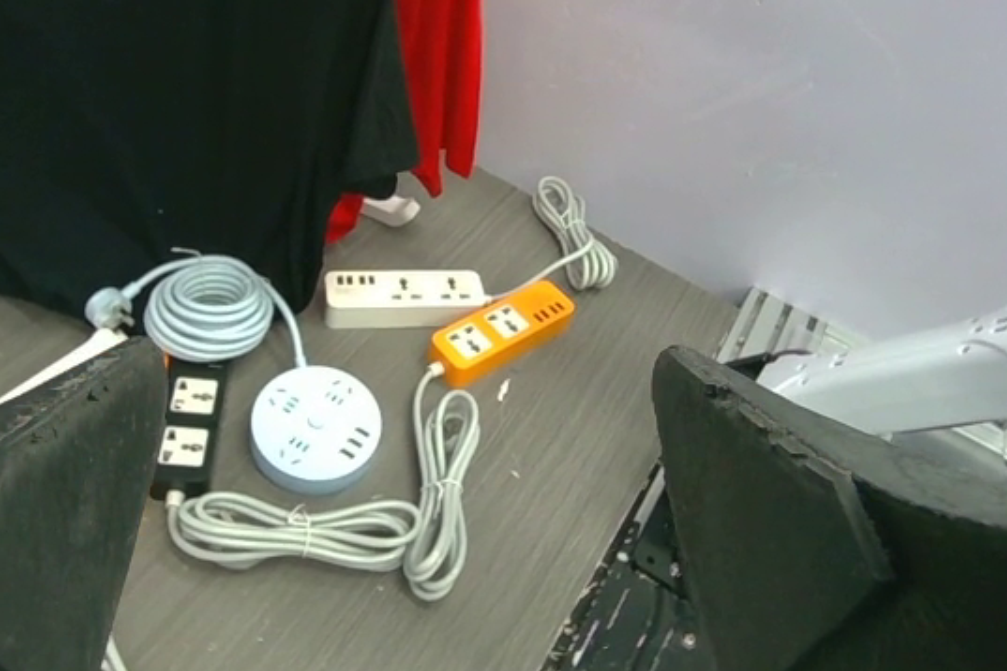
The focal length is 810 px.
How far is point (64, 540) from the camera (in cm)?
10.4
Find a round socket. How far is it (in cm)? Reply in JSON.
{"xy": [315, 430], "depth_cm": 66.9}
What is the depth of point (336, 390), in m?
0.70
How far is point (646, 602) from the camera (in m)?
0.64
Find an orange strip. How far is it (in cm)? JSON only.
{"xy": [503, 328], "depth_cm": 78.4}
